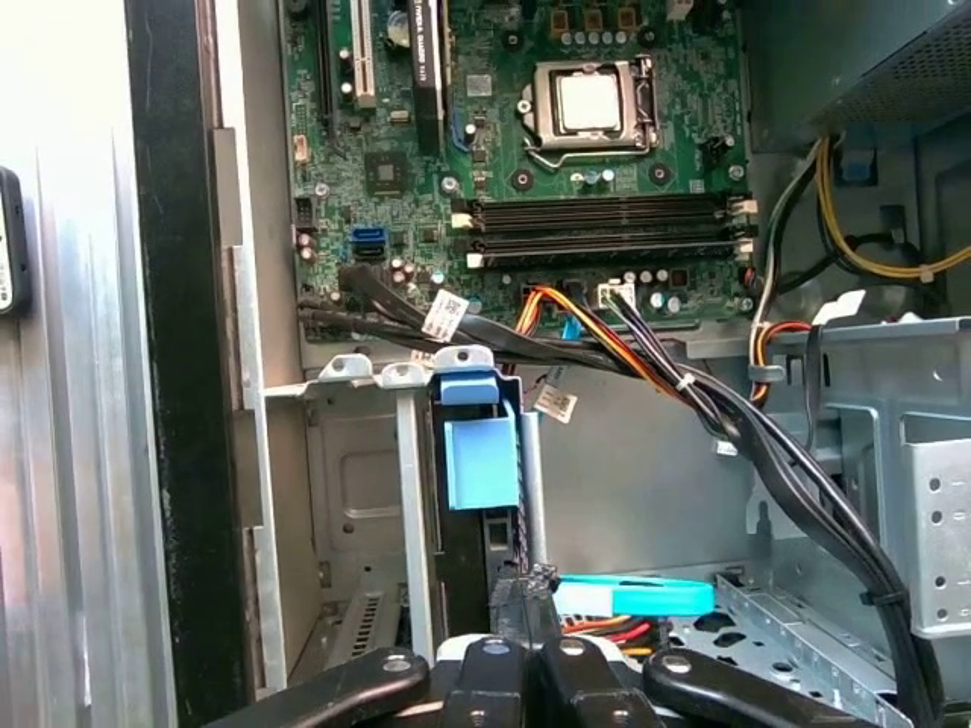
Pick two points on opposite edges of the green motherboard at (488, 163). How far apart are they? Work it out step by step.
Actual span ≈ 24.3 cm
Endpoints: (292, 163), (745, 163)
Span in the image = 745 − 292 = 453 px
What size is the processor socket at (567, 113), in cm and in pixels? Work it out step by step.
Actual span ≈ 7.4 cm
Endpoints: (520, 118), (654, 104)
Span in the image = √((654 − 520)² + (118 − 104)²) = 135 px
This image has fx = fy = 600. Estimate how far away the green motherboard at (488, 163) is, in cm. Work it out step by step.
Depth = focal length × actual span ÷ span in the image = 600 × 24.3 ÷ 453 = 32.2 cm
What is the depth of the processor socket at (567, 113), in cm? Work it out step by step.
Depth = focal length × actual span ÷ span in the image = 600 × 7.4 ÷ 135 = 32.9 cm
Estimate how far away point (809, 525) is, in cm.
22.1
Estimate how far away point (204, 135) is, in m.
0.153
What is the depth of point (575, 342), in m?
0.272
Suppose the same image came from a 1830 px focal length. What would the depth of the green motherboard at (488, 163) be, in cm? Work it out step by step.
Depth = focal length × actual span ÷ span in the image = 1830 × 24.3 ÷ 453 = 98.2 cm
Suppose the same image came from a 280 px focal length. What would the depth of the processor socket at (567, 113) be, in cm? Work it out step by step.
Depth = focal length × actual span ÷ span in the image = 280 × 7.4 ÷ 135 = 15.3 cm
